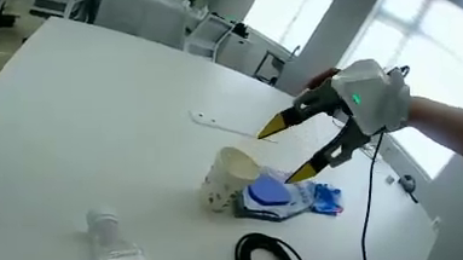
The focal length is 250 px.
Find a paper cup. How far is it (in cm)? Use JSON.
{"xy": [230, 182], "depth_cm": 33.7}
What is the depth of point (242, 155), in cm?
38.7
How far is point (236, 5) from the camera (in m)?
4.462
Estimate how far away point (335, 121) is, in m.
1.649
